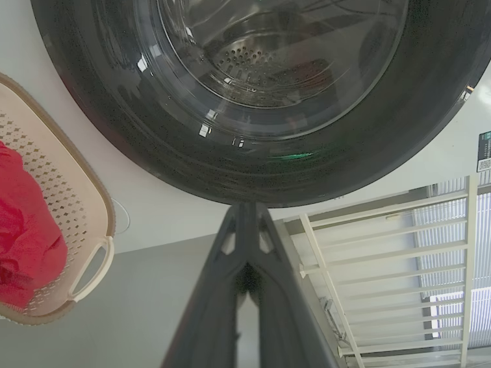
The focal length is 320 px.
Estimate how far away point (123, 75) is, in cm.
37.8
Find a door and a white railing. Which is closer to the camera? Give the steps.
Door: pixel (90, 96), depth ≈ 38.3 cm
White railing: pixel (471, 270), depth ≈ 191.8 cm
Compare the depths: 38.3 < 191.8
Closer: door
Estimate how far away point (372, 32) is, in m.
0.353
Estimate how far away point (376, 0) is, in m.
0.336
